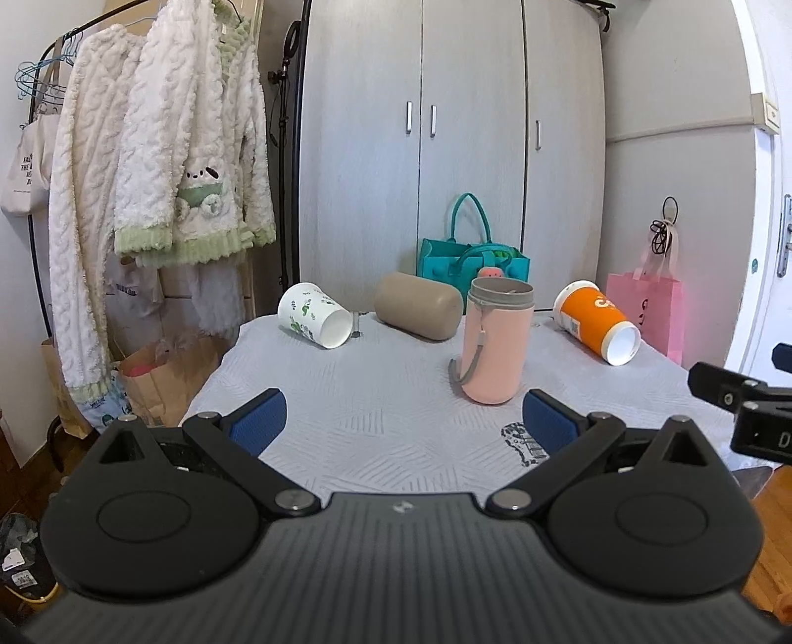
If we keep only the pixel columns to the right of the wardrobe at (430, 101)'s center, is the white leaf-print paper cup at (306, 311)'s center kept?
no
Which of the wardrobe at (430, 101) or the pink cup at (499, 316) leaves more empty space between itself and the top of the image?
the pink cup
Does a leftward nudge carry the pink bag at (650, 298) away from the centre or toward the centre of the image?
toward the centre
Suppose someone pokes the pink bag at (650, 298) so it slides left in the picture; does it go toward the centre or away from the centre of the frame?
toward the centre
